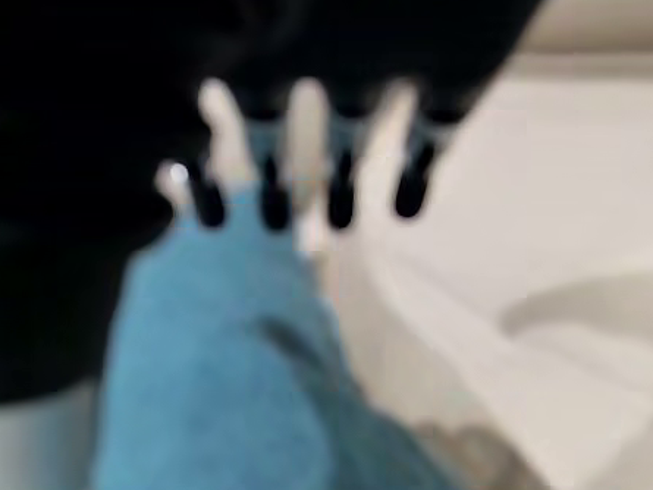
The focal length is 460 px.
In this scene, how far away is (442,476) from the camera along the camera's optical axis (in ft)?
0.472

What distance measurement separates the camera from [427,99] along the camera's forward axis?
3.57 inches

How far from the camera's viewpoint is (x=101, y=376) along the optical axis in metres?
0.064

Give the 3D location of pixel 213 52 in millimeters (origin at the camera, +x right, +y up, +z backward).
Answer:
(-13, 21, -54)

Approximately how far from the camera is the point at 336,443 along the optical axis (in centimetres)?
12.6

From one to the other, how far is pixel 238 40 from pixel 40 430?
0.054 meters

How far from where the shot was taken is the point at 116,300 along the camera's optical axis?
0.061 m

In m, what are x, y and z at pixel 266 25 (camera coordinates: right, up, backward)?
(-0.007, 0.027, -0.060)

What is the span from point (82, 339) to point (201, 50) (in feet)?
0.124

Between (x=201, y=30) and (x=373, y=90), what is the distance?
0.042m

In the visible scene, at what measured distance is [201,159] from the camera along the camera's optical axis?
124 mm

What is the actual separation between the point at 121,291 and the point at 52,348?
1.1 centimetres

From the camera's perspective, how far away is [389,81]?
86mm

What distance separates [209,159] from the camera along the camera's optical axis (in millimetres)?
131

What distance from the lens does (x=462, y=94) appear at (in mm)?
89

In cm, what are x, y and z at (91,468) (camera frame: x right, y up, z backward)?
(-3.5, -3.4, -6.6)
